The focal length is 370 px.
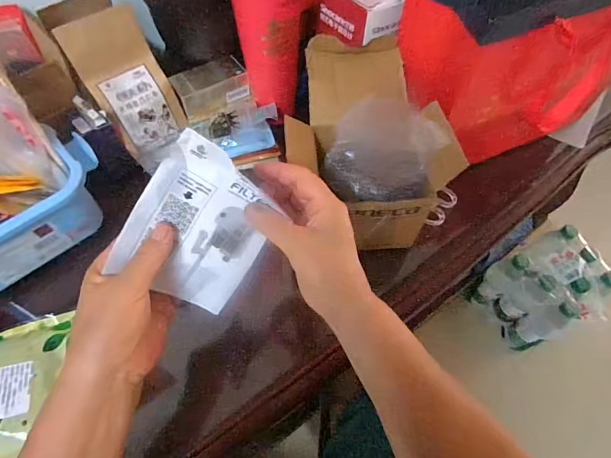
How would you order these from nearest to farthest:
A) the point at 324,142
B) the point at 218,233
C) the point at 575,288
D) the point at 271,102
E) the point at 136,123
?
the point at 218,233, the point at 324,142, the point at 136,123, the point at 271,102, the point at 575,288

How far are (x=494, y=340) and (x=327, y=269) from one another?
0.77 meters

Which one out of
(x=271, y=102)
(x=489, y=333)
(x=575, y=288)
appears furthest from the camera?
(x=489, y=333)

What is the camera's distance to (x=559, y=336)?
77.8 centimetres

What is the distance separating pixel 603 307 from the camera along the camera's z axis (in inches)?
30.44

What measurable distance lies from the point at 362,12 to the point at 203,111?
0.27 meters

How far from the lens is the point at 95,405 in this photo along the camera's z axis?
0.25 metres

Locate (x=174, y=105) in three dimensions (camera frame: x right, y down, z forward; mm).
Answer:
(-189, -179, 526)

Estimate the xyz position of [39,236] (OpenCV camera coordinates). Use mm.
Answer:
(-305, 9, 416)

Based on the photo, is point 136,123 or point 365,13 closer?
point 365,13

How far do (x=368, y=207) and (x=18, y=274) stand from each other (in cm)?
42.0

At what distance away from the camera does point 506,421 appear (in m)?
0.90

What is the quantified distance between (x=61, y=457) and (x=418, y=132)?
1.291 ft

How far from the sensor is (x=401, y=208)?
1.316 ft

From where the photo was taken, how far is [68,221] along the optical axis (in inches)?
17.19

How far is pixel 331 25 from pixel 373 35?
6.9cm

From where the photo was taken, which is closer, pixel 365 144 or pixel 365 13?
pixel 365 144

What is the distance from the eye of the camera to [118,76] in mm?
489

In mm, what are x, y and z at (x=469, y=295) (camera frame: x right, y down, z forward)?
(412, 168, 929)

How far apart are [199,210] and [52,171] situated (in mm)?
275

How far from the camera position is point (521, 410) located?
866mm

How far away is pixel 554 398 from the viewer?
799 mm

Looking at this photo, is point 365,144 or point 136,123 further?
point 136,123
